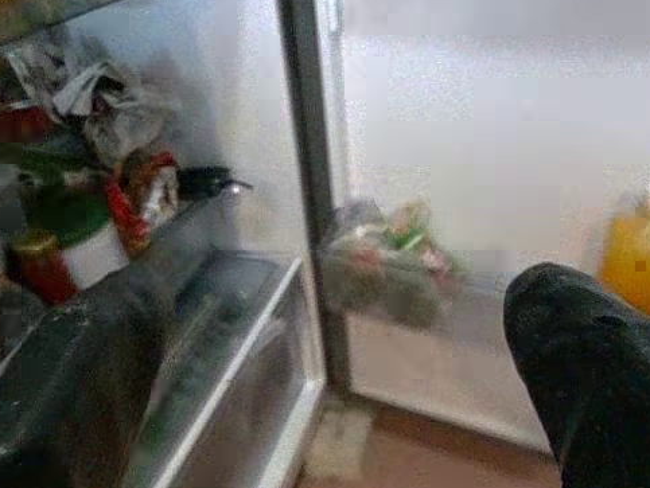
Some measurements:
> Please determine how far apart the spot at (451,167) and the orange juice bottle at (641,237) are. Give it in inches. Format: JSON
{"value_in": 7.5}
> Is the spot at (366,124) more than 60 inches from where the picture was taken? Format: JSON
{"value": false}
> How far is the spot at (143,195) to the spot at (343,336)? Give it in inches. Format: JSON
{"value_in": 15.2}
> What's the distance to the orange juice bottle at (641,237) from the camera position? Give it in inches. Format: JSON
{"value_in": 19.2}
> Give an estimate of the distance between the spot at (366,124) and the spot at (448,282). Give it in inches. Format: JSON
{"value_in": 7.7}
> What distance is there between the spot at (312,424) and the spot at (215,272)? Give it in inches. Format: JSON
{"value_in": 12.5}
